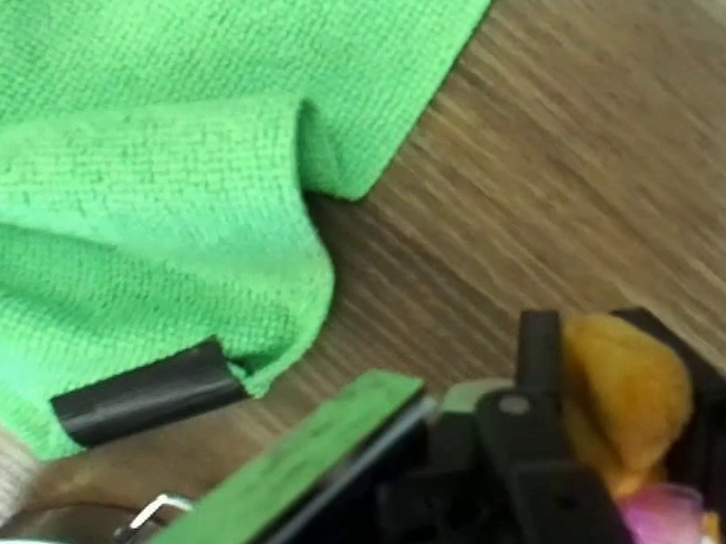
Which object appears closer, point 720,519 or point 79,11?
point 720,519

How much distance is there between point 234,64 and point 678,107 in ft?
0.35

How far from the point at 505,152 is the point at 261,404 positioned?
92 mm

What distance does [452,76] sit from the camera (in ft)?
0.67

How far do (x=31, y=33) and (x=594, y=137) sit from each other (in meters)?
0.14

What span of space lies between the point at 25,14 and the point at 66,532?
0.417ft

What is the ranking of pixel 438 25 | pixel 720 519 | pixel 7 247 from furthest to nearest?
pixel 7 247
pixel 438 25
pixel 720 519

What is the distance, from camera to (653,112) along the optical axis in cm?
19.7

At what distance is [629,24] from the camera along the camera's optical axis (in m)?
0.19

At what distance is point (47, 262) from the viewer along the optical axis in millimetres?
228

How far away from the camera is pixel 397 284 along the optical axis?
0.717 ft

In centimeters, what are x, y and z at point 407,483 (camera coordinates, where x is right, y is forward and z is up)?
(0.6, 11.8, -2.9)

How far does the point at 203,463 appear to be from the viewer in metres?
0.24

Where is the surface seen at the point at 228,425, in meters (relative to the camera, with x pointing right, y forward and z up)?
(-0.035, 0.236, -0.041)

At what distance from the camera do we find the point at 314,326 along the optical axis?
0.22 metres

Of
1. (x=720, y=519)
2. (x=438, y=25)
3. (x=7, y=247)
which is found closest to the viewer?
(x=720, y=519)

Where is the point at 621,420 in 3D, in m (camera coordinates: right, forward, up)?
(0.042, 0.136, -0.024)

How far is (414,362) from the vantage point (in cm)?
22.2

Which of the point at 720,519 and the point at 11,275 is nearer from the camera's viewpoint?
the point at 720,519

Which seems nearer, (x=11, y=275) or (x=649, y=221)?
(x=649, y=221)

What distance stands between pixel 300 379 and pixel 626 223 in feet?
0.30

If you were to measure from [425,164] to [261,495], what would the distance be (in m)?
0.12

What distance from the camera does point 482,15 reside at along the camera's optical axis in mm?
200
